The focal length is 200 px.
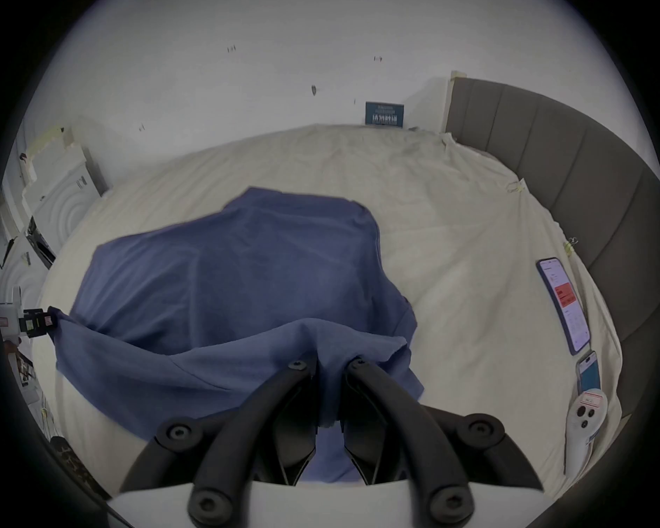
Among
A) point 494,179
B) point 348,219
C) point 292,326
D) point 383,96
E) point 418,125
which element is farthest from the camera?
point 418,125

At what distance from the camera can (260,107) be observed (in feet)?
2.186

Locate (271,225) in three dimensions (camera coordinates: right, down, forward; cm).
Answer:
(-7.5, -5.0, 24.5)

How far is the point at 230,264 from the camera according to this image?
0.214 metres

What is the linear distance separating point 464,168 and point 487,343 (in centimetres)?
42.4

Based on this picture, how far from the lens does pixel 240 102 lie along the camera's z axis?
2.076 ft

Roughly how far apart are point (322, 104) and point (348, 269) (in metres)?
0.837

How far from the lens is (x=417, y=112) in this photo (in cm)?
67.9

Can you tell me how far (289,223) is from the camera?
24.6cm

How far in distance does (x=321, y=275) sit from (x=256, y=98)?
90.5 centimetres

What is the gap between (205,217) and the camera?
10.42 inches

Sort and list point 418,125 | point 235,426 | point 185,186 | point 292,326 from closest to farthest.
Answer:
point 235,426 < point 292,326 < point 185,186 < point 418,125

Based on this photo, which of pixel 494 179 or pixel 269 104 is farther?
pixel 269 104

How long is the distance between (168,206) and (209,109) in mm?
673

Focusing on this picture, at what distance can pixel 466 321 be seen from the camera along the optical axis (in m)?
0.166

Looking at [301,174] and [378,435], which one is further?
[301,174]

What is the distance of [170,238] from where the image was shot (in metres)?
0.258

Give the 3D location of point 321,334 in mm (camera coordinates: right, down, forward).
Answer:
(-5, 41, 112)

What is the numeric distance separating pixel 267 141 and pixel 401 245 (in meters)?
0.634

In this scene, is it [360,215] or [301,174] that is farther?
[301,174]

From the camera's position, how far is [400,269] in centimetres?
21.2

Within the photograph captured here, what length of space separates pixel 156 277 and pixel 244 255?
0.149 metres

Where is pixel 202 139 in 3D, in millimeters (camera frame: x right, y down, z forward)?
(-635, -624, 733)
